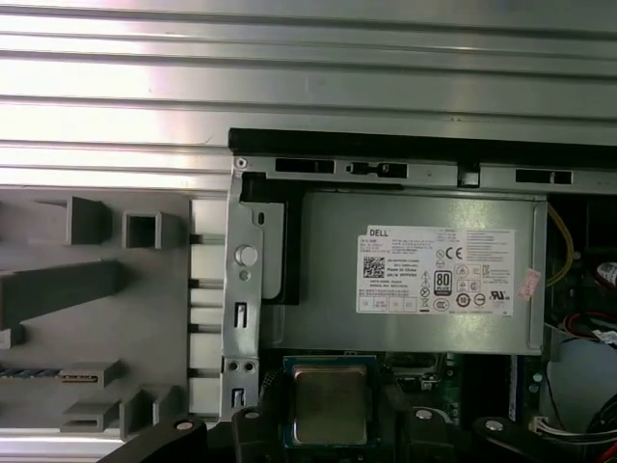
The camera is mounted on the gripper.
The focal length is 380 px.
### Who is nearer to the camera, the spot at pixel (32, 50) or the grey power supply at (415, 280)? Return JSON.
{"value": "grey power supply at (415, 280)"}

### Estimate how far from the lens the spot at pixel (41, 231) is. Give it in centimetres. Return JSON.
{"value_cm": 33.0}

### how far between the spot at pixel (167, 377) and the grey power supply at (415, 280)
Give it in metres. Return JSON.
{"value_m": 0.252}

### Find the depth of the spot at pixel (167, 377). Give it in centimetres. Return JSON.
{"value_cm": 33.3}

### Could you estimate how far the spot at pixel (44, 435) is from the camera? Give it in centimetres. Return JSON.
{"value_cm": 33.2}

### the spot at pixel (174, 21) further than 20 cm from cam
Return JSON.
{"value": true}

